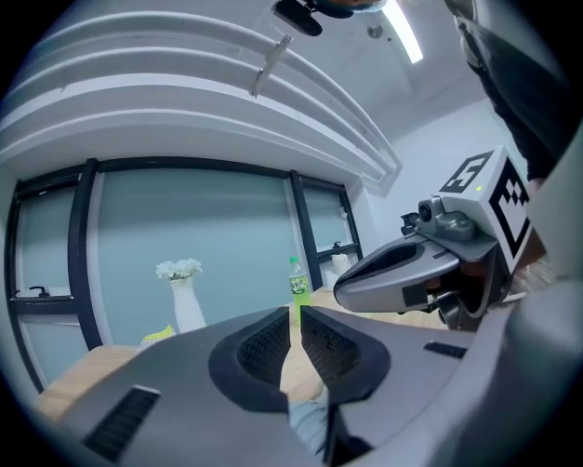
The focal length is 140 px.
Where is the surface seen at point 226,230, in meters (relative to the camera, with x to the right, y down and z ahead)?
(-0.471, -0.024, 0.955)

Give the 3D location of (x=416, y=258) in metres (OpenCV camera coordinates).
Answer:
(0.104, 0.021, 0.093)

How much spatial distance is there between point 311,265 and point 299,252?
0.527ft

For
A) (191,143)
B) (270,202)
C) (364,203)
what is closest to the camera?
(191,143)

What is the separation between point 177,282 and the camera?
1.159 feet

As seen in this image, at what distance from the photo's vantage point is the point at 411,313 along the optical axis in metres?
0.311

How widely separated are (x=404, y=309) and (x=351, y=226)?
187.4cm

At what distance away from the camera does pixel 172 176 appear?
776mm

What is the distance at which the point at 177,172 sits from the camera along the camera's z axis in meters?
0.800

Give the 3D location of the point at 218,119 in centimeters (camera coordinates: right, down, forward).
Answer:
(-47.6, -75.1, 70.3)

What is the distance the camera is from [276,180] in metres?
1.320

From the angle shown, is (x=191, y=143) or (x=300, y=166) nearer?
(x=191, y=143)

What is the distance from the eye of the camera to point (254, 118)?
2.817 feet

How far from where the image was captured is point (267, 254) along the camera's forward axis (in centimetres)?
110.3

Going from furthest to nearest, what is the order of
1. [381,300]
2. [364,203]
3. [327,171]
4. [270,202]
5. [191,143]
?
[364,203] → [327,171] → [270,202] → [191,143] → [381,300]

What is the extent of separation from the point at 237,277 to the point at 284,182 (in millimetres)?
995

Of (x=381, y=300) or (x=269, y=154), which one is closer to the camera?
(x=381, y=300)

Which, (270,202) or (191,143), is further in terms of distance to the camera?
(270,202)

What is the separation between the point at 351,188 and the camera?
180.5 cm

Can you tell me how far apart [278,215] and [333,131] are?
1.020 m

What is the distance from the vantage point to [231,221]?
992mm

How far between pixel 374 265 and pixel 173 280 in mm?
520

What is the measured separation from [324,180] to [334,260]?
118.8 centimetres
